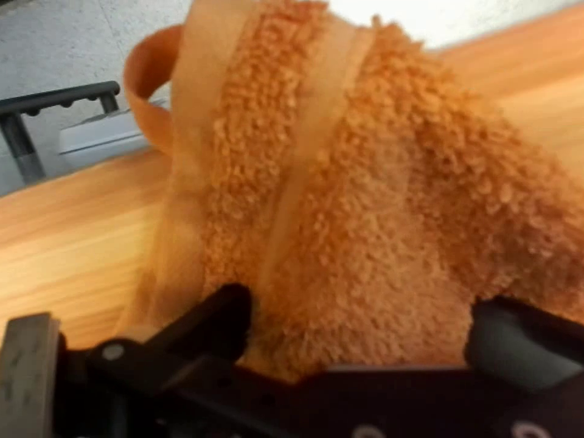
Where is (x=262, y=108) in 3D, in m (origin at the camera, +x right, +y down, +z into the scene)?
(-0.007, -0.027, 0.109)

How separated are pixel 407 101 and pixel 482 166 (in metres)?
0.023

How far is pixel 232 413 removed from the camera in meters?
0.074

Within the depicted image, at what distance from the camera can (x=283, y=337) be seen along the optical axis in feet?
0.404

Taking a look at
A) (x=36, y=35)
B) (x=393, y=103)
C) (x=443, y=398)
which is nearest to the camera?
(x=443, y=398)

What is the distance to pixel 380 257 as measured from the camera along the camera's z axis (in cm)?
11.4

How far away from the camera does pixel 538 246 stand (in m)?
0.109

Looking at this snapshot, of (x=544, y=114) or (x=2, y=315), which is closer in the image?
(x=544, y=114)

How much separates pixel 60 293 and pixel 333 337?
90mm

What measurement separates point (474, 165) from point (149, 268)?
9.3cm

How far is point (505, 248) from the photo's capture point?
112 mm

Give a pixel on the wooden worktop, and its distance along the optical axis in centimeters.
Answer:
(39,262), 13.8 centimeters

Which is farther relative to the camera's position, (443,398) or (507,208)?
(507,208)

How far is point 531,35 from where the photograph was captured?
10.8 cm

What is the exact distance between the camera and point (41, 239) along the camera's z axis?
0.135 meters

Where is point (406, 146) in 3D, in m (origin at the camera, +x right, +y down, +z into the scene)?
(0.027, -0.017, 0.107)

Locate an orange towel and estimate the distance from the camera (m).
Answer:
(361, 225), 0.112 m

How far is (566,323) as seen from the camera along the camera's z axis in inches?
4.21
